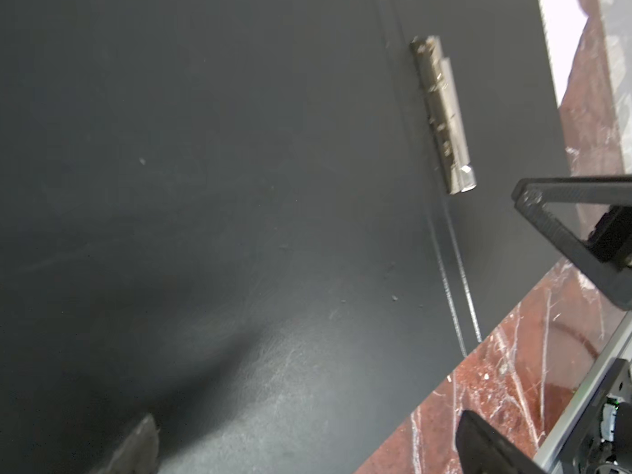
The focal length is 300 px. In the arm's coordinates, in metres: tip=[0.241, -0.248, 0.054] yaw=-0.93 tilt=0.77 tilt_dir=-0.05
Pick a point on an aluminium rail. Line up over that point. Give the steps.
Aluminium rail: pixel (577, 399)
Going straight down, the gripper lands at: (249, 391)
Offset right in the image ≈ 0.359 m
Offset up in the image ≈ -0.066 m
Image right, in the arm's axes = (cos(yaw), sin(yaw)) = (cos(-0.93), sin(-0.93)) = (0.598, -0.802)
Image up, in the arm's axes = (-sin(yaw), cos(yaw)) = (0.802, 0.598)
Move = offset right × image right + offset up × image up = 0.359 × (0.598, -0.802) + (-0.066) × (0.802, 0.598) = (0.162, -0.327) m
Goal = tip + move = (0.241, -0.248) + (0.162, -0.327) = (0.403, -0.575) m
Distance to move = √(0.162² + (-0.327)²) = 0.365 m
Lined up already (within 0.02 m)? 0.365 ≥ 0.02, so no
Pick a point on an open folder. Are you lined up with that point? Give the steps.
Open folder: pixel (202, 197)
Going straight down, the gripper lands at: (249, 391)
Offset right in the image ≈ -0.023 m
Offset up in the image ≈ 0.077 m
Image right, in the arm's axes = (cos(yaw), sin(yaw)) = (cos(-0.93), sin(-0.93)) = (0.598, -0.802)
Image up, in the arm's axes = (-sin(yaw), cos(yaw)) = (0.802, 0.598)
Move = offset right × image right + offset up × image up = -0.023 × (0.598, -0.802) + 0.077 × (0.802, 0.598) = (0.048, 0.064) m
Goal = tip + move = (0.241, -0.248) + (0.048, 0.064) = (0.289, -0.184) m
Distance to move = √(0.048² + 0.064²) = 0.080 m
Lined up (within 0.02 m)? 0.080 ≥ 0.02, so no
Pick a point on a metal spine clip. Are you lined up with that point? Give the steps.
Metal spine clip: pixel (443, 117)
Going straight down, the gripper lands at: (249, 391)
Offset right in the image ≈ 0.136 m
Offset up in the image ≈ 0.153 m
Image right, in the arm's axes = (cos(yaw), sin(yaw)) = (cos(-0.93), sin(-0.93)) = (0.598, -0.802)
Image up, in the arm's axes = (-sin(yaw), cos(yaw)) = (0.802, 0.598)
Move = offset right × image right + offset up × image up = 0.136 × (0.598, -0.802) + 0.153 × (0.802, 0.598) = (0.204, -0.018) m
Goal = tip + move = (0.241, -0.248) + (0.204, -0.018) = (0.445, -0.266) m
Distance to move = √(0.204² + (-0.018)²) = 0.205 m
Lined up (within 0.02 m)? 0.205 ≥ 0.02, so no
